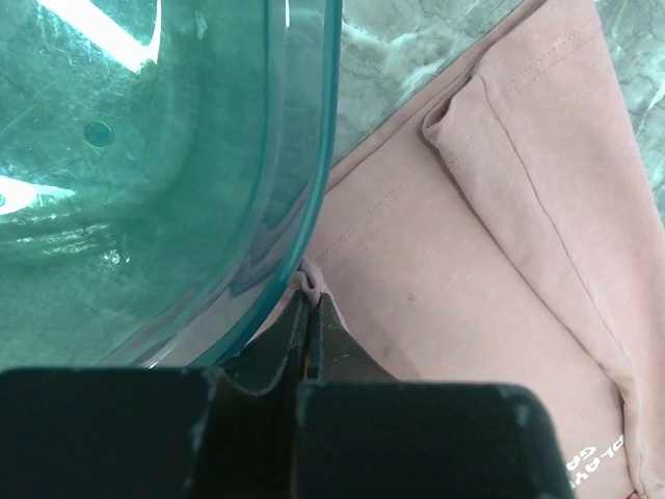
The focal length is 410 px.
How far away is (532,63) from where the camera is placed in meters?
0.17

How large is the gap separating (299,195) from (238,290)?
0.05m

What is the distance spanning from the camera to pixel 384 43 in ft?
0.53

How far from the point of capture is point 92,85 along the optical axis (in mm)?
136

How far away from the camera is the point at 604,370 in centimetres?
26.7

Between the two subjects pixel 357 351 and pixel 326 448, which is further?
pixel 357 351

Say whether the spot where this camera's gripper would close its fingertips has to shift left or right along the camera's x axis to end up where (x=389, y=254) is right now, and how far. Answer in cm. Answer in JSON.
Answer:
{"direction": "right", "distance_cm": 3.3}

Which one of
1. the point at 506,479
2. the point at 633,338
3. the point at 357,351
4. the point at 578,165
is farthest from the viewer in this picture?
the point at 633,338

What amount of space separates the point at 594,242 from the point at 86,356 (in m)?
0.26

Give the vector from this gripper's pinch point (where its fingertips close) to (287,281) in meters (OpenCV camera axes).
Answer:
(-0.013, -0.005, 0.024)

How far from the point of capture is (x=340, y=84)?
0.526 ft

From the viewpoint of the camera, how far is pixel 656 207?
0.736ft

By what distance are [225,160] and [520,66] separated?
0.425ft

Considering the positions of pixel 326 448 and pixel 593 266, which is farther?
pixel 593 266

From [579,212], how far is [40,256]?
24.7 centimetres

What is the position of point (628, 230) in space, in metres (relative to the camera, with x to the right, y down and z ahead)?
(0.165, -0.012, 0.223)

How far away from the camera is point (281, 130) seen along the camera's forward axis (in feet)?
0.52

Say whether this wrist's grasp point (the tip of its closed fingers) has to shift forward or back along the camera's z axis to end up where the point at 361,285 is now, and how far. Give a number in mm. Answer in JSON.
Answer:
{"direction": "forward", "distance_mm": 43}

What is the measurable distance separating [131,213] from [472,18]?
158mm

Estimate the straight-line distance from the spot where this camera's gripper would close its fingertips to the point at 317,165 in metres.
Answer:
0.06

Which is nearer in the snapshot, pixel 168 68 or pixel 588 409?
pixel 168 68

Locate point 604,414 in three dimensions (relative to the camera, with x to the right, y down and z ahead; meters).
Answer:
(0.197, 0.117, 0.290)

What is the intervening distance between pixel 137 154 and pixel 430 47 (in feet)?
0.40

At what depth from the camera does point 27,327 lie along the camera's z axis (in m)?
0.16

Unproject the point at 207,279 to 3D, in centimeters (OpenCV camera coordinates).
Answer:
(-5.2, 1.1, 17.1)

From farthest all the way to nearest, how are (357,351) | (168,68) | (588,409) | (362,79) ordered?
(588,409), (362,79), (168,68), (357,351)

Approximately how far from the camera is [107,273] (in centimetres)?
15.8
